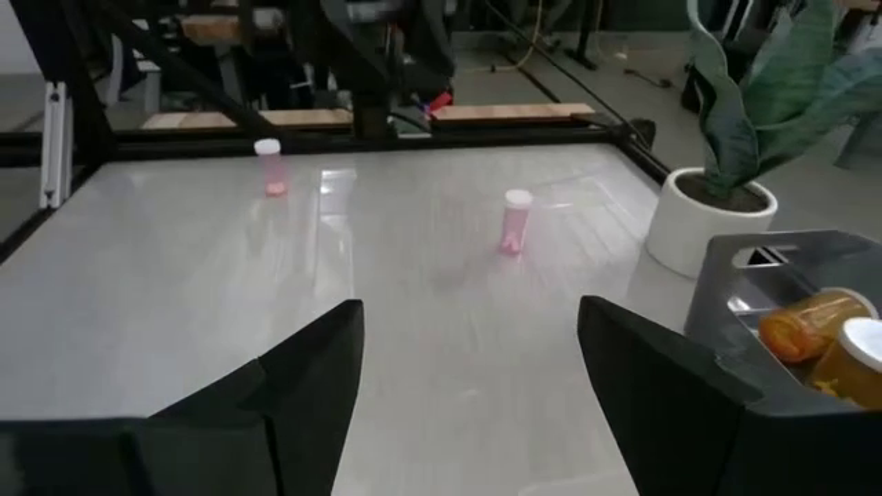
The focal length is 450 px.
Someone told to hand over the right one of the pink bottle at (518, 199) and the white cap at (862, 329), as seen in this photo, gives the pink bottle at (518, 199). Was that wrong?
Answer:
Yes
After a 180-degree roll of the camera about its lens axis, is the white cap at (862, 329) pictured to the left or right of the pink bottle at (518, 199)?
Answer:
Left
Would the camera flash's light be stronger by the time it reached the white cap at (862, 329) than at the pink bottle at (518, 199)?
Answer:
Yes
